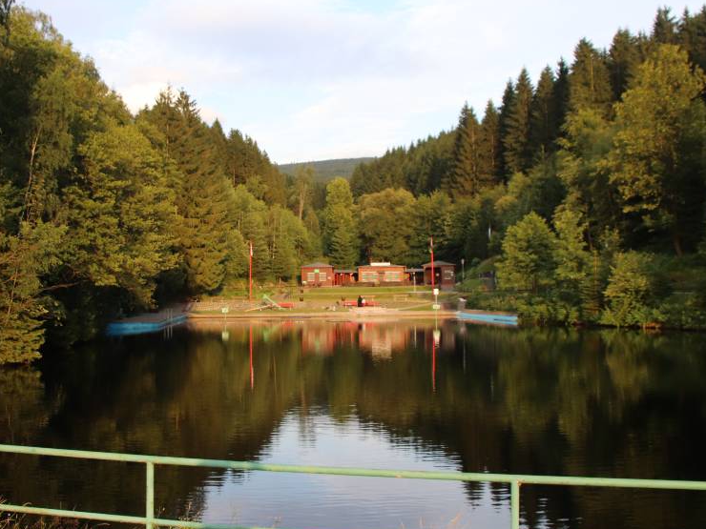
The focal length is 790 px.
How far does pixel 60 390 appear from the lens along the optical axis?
26.9 m

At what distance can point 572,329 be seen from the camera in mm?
52177

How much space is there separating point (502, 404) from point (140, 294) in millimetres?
28184

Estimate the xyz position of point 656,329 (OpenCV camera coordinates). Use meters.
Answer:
(18.31, 3.87, 49.38)

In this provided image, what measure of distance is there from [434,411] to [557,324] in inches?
1325

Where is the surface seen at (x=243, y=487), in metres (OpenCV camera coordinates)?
(-2.14, 4.33, 15.64)

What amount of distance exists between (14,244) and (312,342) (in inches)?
794

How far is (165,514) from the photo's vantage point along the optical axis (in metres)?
13.7

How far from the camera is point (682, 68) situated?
6132 cm

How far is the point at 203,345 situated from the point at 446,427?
24.2 metres

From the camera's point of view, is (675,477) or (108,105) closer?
(675,477)

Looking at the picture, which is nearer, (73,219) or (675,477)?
(675,477)

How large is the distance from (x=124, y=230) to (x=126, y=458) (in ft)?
118

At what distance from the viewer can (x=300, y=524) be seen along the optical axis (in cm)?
1324

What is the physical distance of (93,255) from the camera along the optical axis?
3608 cm

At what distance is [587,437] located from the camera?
19980mm

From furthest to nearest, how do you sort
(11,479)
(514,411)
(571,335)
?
(571,335)
(514,411)
(11,479)

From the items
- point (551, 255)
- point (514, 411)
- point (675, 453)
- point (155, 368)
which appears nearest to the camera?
point (675, 453)

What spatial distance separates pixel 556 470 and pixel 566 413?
6.92m

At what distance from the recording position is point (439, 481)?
54.7 feet

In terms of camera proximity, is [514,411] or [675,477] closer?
[675,477]

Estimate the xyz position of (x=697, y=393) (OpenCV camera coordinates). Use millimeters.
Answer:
(10852, 4032, 25967)

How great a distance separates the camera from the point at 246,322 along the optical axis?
58255 millimetres
